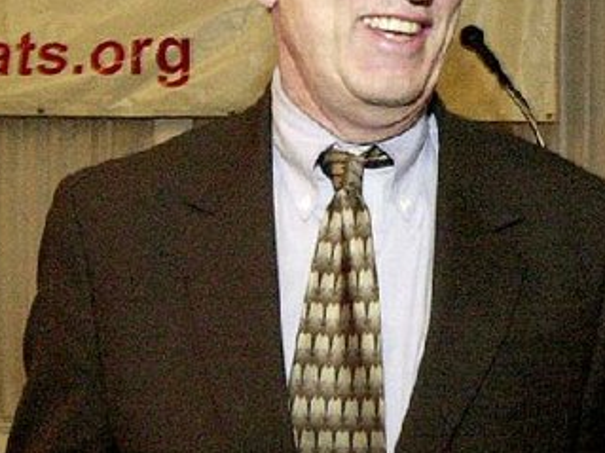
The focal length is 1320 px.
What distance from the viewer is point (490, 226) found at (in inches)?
55.5

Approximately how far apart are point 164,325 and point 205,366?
0.07m

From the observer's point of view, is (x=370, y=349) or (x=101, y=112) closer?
(x=370, y=349)

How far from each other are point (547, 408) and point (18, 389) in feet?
12.9

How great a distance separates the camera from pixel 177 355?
4.46 ft

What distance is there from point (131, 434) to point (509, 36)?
3.36 m

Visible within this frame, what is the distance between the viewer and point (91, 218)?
4.70ft

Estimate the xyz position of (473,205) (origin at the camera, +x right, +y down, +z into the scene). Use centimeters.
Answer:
(19, -2, 143)

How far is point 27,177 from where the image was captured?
5.06m

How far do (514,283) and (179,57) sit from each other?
11.2 ft

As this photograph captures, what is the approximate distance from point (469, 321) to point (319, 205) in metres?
0.22

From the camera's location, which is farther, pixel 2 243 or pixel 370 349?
pixel 2 243

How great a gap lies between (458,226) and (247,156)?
245 mm

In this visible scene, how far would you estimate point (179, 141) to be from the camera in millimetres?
1524

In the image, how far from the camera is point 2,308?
5.09 m

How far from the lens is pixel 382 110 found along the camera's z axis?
1434 mm

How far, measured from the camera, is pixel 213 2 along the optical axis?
462 cm

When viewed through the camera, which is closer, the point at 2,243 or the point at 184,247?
the point at 184,247

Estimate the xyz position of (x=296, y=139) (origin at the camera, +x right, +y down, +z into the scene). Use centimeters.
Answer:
(-1, -10, 148)

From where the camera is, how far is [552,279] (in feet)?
4.59

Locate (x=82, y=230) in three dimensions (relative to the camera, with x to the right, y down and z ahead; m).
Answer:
(-0.23, 0.00, 1.43)
